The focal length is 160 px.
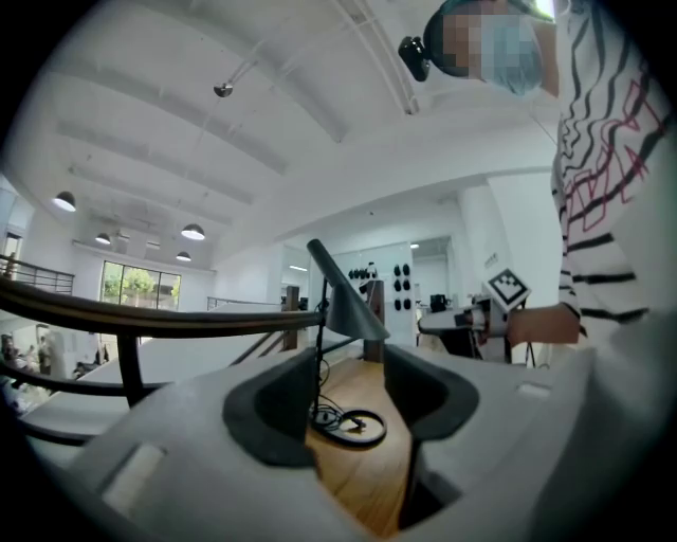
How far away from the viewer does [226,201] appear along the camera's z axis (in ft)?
12.175

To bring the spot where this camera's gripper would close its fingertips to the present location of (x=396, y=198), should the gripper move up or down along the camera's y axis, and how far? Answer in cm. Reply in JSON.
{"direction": "up", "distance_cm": 91.2}

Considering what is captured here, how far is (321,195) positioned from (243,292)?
3.280 meters

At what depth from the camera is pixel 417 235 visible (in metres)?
3.542

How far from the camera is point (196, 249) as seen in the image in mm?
4659

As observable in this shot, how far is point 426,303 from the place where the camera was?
4.721 meters

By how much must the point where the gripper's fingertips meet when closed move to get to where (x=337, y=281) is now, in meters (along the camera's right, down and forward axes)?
(-0.026, -0.019, 0.327)

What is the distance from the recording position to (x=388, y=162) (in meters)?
1.866

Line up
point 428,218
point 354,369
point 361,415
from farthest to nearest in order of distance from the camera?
point 428,218, point 354,369, point 361,415

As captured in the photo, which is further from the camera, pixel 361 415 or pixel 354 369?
pixel 354 369

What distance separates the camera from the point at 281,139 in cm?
238.9

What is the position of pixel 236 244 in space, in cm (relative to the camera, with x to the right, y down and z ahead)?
(-318.5, -72.2, 415.3)

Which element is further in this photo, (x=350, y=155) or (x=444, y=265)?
(x=444, y=265)

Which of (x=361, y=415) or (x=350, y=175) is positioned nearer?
(x=361, y=415)

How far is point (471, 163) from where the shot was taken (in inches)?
50.63

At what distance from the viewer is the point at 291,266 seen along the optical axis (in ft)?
14.074

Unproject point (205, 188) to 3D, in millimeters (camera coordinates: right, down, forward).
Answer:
(-3552, -2039, 3069)

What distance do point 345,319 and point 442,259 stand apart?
5.267 metres

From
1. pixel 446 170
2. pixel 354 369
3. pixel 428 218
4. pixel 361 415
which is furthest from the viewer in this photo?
pixel 428 218

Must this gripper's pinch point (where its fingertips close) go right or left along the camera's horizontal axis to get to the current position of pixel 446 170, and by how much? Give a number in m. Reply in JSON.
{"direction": "right", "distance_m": 1.131}

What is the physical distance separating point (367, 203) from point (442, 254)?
3925mm

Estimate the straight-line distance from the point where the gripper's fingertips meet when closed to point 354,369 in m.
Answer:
0.854

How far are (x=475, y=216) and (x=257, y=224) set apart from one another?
450.1 centimetres

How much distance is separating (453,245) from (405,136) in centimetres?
241.3

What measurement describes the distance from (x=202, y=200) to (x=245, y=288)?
2.843 m

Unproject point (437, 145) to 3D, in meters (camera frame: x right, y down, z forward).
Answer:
(1.159, -1.539, 1.533)

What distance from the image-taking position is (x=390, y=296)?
3800mm
